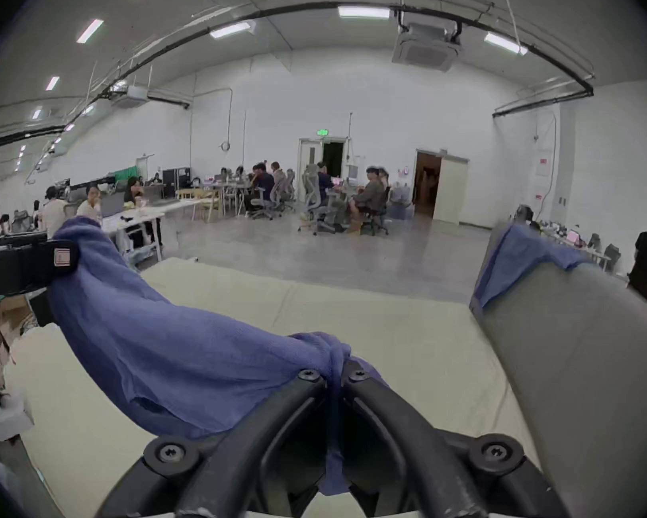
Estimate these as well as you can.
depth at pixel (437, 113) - 522.4 cm
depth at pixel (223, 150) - 684.9 cm
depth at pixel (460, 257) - 347.0 cm
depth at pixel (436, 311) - 101.4 cm
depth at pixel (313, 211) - 380.5 cm
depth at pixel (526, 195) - 531.9 cm
